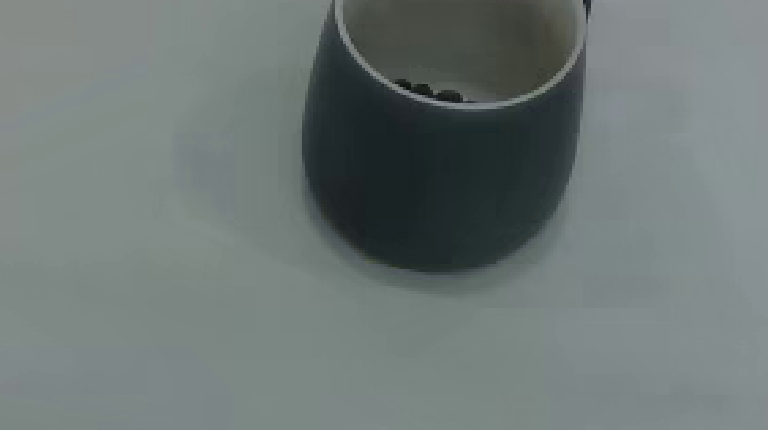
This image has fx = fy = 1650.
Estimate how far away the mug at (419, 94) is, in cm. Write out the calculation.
True size ≈ 8.6 cm
Endpoints: (312, 85), (578, 109)
Apparent size = √((578 − 312)² + (109 − 85)²) = 267 px
Distance = focal length × true size / apparent size = 1650 × 8.6 / 267 = 53.1 cm
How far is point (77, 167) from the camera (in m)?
0.583
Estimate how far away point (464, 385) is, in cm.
54.2
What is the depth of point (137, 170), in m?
0.583
